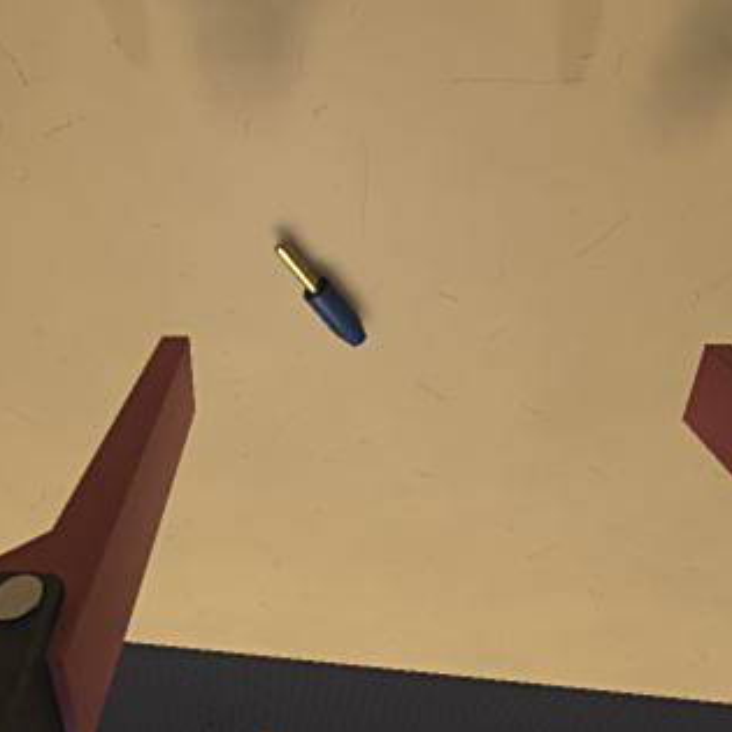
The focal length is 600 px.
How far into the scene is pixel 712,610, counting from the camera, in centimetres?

About 31 cm.

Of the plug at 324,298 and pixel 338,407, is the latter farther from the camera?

Yes.

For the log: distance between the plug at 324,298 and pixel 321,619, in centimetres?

About 21 cm.

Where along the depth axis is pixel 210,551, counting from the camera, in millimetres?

About 280 mm.

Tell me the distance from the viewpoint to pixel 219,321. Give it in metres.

About 0.18 m.

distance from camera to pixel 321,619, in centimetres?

About 32 cm.

